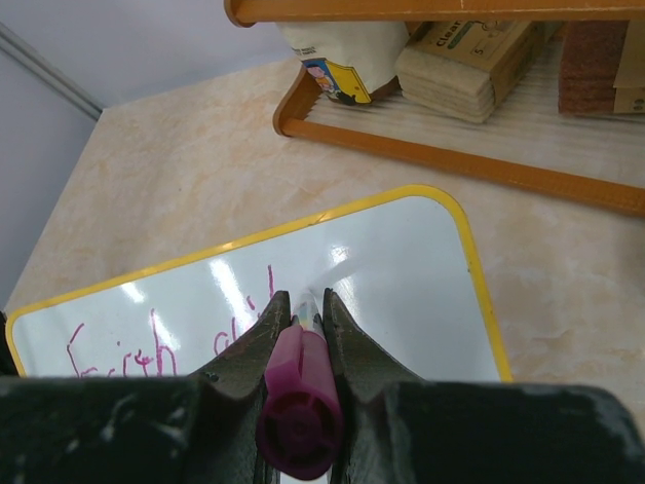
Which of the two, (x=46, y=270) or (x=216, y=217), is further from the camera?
(x=46, y=270)

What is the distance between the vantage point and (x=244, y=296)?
0.772 ft

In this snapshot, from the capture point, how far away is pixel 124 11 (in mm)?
624

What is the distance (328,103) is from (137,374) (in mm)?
390

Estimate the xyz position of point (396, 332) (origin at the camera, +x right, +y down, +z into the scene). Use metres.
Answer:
(0.038, 0.047, 0.208)

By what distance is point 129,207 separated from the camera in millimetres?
638

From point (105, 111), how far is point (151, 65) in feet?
0.62

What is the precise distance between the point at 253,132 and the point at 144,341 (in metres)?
0.38

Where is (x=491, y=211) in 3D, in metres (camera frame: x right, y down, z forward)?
(0.154, -0.028, 0.368)

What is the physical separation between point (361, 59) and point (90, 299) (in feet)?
1.09

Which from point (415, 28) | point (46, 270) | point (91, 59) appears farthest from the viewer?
point (91, 59)

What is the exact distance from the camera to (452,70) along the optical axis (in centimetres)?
36.9

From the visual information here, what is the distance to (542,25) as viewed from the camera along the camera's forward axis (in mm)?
368

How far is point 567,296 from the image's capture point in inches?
12.24

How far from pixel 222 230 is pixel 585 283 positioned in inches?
15.54

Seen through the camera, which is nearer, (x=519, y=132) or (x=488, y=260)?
(x=488, y=260)

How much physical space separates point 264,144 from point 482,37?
0.979 feet

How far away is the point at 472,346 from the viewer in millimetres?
196

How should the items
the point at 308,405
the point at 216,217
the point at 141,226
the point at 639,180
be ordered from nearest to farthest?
the point at 308,405 → the point at 639,180 → the point at 216,217 → the point at 141,226

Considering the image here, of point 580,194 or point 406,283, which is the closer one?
point 406,283

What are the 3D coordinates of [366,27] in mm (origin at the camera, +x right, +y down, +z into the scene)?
(42, -209, 391)

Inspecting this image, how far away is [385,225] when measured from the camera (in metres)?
0.20

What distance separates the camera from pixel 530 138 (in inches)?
14.68
